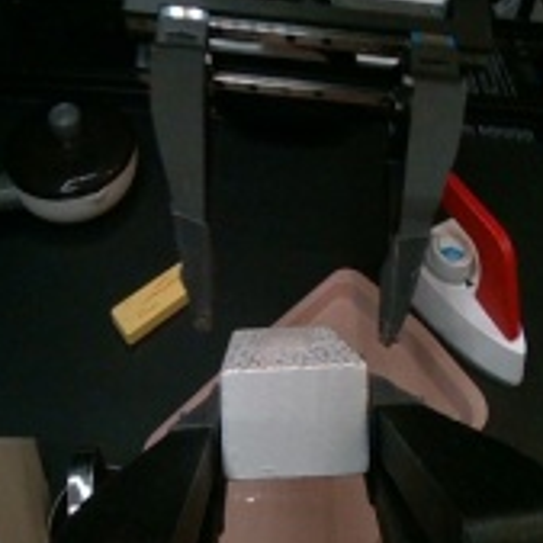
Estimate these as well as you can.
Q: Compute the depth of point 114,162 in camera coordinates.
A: Point 114,162 sits about 47.6 centimeters away.
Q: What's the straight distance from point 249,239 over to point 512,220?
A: approx 26.0 centimeters
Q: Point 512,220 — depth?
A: Point 512,220 sits about 49.5 centimeters away.
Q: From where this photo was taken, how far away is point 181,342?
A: Point 181,342 sits about 40.8 centimeters away.
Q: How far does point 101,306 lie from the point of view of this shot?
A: That's 42.6 centimeters.
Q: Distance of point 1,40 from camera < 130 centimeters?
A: yes
